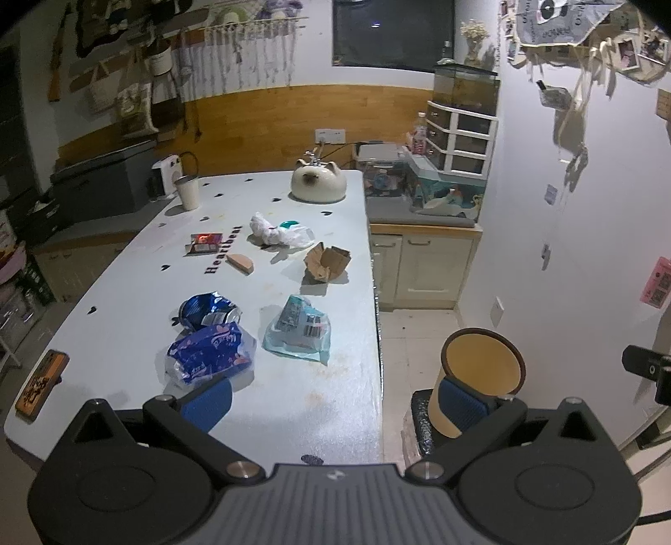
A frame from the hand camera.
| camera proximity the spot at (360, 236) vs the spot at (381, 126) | The spot at (360, 236). |
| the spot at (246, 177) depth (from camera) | 1140 mm. |
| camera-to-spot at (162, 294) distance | 600 mm. |
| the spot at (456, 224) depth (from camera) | 1315 mm. |
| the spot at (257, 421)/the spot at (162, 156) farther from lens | The spot at (162, 156). |
